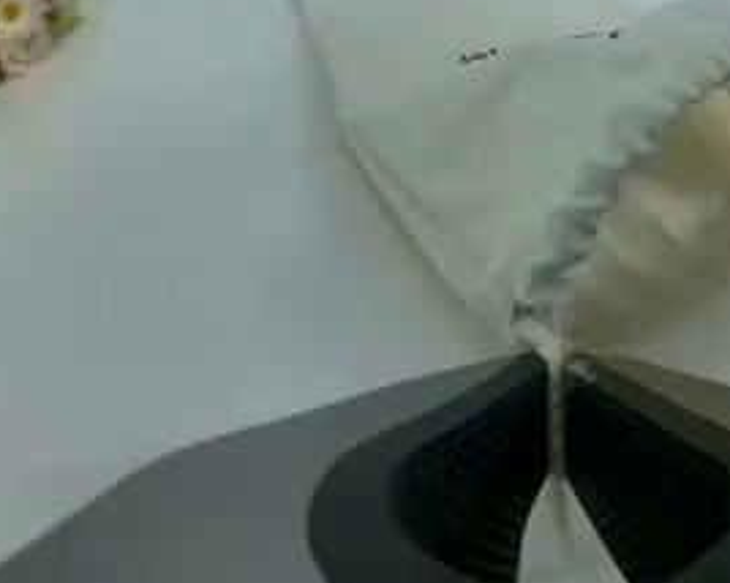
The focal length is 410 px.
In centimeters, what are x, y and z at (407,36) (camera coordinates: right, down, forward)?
(1.5, -15.0, 22.0)

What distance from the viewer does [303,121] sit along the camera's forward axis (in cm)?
19.4

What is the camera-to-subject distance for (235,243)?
6.65 inches

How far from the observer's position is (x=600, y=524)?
97 mm

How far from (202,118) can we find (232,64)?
45 mm

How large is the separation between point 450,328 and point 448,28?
0.193 metres

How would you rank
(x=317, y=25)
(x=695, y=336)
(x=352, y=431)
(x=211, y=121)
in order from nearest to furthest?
(x=352, y=431)
(x=695, y=336)
(x=211, y=121)
(x=317, y=25)

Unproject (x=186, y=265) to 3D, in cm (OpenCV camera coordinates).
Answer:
(-6.7, -0.7, 16.7)

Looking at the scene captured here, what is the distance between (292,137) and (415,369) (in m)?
0.118

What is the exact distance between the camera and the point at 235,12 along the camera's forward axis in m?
0.245

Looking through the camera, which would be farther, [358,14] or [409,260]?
[358,14]

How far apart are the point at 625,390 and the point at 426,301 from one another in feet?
0.259

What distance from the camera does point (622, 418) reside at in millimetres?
77

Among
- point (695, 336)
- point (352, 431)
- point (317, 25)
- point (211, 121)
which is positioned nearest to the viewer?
point (352, 431)

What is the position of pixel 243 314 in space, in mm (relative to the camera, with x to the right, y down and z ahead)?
(-42, 9, 156)

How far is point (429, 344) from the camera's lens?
143 millimetres

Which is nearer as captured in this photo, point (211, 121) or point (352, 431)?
point (352, 431)

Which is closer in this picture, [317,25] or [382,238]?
[382,238]

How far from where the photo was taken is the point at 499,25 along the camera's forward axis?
0.726 feet

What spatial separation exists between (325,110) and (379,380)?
0.425ft

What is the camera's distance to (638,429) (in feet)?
0.236

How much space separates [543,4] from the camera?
233mm

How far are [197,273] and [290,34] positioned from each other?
0.156m
